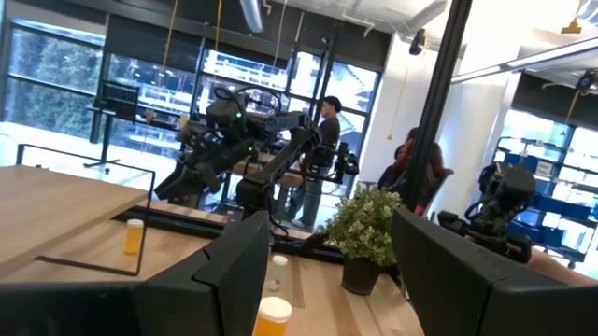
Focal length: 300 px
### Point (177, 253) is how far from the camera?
0.61 m

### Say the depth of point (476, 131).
3.79 m

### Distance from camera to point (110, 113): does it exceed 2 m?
yes

